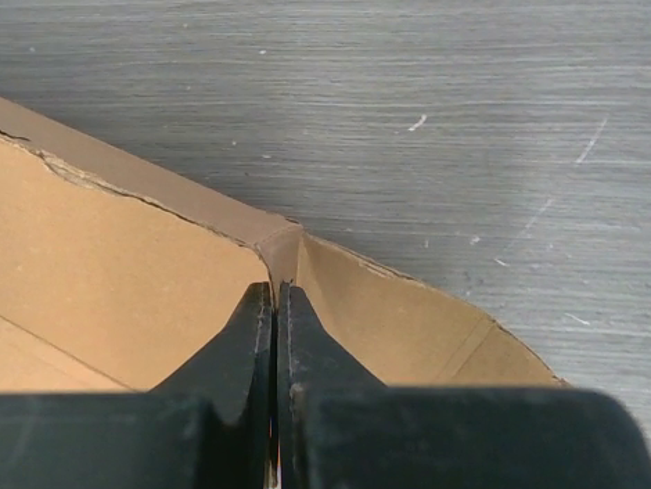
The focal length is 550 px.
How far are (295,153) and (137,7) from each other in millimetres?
141

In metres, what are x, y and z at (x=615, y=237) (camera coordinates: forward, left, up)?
(0.298, -0.152, 0.004)

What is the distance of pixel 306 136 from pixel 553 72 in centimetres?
14.0

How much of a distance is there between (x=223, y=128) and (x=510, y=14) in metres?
0.176

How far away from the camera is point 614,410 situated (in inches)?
1.43

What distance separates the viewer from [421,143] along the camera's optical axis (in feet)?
1.014

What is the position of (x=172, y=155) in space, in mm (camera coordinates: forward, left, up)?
(320, 92, 53)

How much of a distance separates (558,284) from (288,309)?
0.221 metres

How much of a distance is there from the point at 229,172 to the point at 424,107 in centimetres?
11.8

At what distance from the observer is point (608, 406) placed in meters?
0.036

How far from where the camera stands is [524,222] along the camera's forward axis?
302 mm

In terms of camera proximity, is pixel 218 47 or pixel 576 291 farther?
pixel 218 47

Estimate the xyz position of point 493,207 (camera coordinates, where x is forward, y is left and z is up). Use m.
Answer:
(0.303, -0.091, 0.021)

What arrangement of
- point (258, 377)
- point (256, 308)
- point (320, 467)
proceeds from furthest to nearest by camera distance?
point (256, 308), point (258, 377), point (320, 467)

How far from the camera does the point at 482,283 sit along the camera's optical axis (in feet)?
0.988

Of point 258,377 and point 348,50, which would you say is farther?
point 348,50

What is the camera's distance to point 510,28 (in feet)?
1.015

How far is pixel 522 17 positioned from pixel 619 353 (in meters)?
0.189

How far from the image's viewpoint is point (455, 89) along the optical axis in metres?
0.310

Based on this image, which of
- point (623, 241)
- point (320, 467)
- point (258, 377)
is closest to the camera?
point (320, 467)

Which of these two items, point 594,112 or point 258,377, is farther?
point 594,112

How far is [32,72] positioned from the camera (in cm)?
33.3

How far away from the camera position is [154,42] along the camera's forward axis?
0.327 metres
